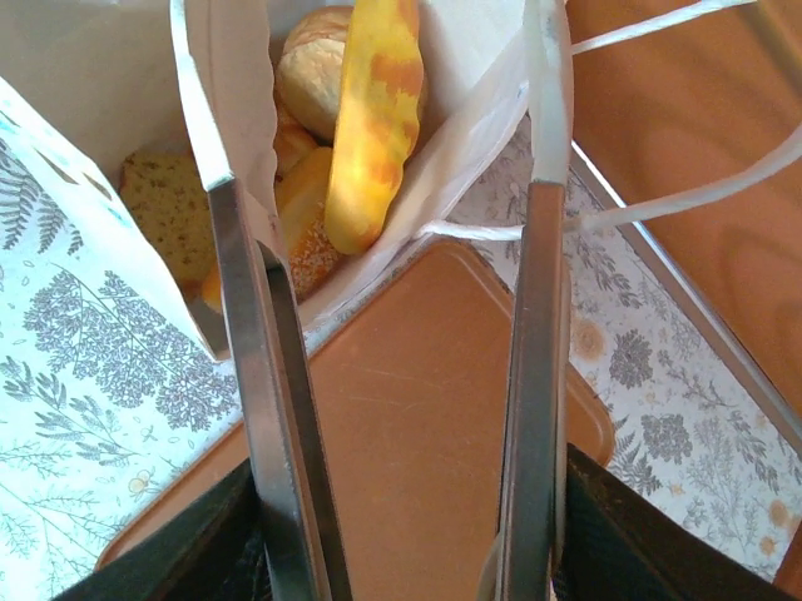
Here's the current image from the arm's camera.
lateral gap from the fingertips to the bread at pixel (163, 194) = left 13.5 centimeters
fingers-to-bread at pixel (163, 194) vertical offset, gripper frame = up 0.5 centimeters
jaw tip to the brown tray at pixel (410, 381) distance = 31.9 centimeters
